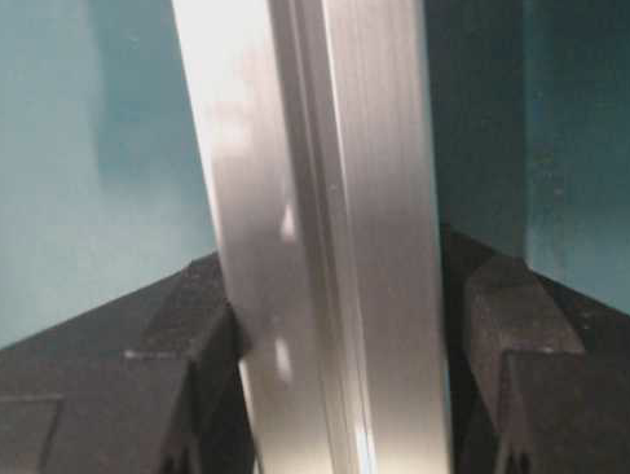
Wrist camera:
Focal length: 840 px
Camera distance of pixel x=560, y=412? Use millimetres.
79 mm.

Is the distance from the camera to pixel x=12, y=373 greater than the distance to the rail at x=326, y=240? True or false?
False.

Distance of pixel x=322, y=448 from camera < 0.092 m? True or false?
False.

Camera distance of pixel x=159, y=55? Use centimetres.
15.4 cm.

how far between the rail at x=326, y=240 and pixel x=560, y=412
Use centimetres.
4.3 cm.

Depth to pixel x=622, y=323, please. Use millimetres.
98 mm.

